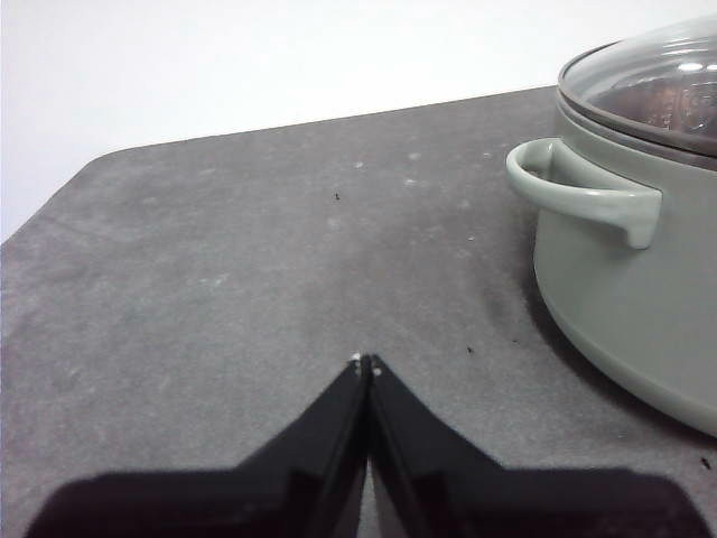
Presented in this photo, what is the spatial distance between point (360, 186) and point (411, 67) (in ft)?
0.96

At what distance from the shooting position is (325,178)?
55.7cm

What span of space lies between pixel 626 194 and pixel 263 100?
0.63 metres

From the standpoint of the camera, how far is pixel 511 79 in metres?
0.75

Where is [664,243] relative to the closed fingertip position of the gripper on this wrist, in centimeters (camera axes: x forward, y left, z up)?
(6.3, -11.4, 3.7)

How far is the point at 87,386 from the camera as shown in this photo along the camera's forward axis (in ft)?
1.06

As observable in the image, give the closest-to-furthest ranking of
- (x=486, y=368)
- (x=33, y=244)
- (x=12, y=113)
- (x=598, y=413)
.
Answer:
(x=598, y=413), (x=486, y=368), (x=33, y=244), (x=12, y=113)

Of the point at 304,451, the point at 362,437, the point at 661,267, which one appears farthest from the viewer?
the point at 661,267

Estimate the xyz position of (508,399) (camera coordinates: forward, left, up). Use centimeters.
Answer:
(27.0, -7.5, -6.9)

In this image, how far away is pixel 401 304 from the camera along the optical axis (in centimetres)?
35.1

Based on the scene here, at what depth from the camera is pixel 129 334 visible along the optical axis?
362 millimetres

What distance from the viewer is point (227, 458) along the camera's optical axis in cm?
26.2

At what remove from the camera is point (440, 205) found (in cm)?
46.9

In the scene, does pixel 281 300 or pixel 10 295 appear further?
pixel 10 295

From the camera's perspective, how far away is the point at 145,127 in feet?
2.44

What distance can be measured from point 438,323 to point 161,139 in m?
0.60

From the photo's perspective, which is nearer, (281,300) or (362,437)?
(362,437)

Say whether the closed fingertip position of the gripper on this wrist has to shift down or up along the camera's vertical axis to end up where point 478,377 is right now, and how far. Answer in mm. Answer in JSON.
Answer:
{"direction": "down", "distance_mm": 34}

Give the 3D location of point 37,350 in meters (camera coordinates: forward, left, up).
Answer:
(0.360, 0.232, -0.057)

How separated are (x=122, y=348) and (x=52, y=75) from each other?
21.26 inches

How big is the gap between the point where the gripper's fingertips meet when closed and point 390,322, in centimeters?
20.4

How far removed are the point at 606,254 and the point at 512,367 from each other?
0.10 meters

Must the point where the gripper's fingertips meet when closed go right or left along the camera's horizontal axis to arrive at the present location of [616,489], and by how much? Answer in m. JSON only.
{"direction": "right", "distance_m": 0.027}

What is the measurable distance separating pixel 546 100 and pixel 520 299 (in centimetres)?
45.5

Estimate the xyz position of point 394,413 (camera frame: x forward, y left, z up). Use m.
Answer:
(0.097, -0.005, -0.027)

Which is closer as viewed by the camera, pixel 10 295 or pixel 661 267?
pixel 661 267

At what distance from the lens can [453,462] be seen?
80 mm
